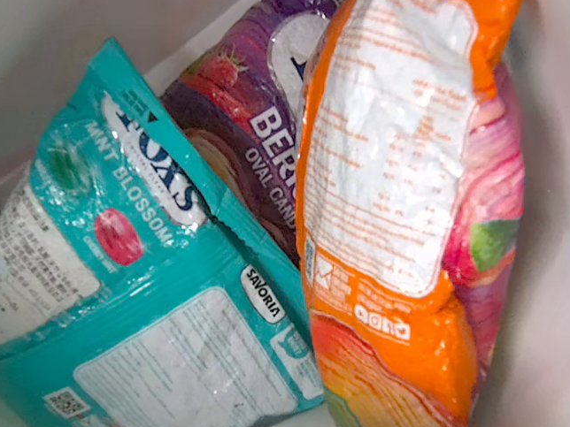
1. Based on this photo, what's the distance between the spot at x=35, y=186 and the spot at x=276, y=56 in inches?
3.6 in.
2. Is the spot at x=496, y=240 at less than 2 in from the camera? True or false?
False.
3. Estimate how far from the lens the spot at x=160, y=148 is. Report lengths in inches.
7.4 in.
